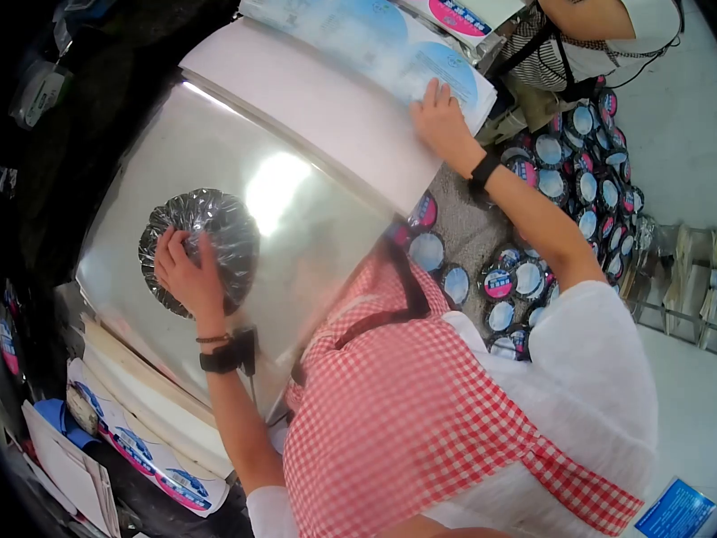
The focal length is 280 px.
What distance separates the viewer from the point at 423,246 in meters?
1.09

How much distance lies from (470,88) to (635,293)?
2359mm

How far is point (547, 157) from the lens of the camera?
99.7 cm

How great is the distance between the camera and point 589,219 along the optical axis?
1056 millimetres

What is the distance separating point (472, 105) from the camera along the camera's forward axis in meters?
0.38

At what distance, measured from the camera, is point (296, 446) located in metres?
0.22

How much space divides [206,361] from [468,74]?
1.987ft

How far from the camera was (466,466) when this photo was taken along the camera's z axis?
13.6 cm

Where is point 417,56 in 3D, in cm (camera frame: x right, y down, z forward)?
(8.7, -34.4, 34.0)

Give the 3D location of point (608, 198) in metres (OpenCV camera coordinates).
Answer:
(1.383, -0.409, 1.025)

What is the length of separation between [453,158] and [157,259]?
43.5 centimetres

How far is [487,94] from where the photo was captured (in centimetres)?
38.0

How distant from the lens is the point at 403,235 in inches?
40.57

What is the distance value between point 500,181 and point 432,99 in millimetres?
168

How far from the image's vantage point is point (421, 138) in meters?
0.38

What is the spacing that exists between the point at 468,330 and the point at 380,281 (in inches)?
5.81

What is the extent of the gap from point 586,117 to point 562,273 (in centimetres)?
133.5

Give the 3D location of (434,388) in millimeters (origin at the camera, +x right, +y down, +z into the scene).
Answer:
(55, 88, 183)
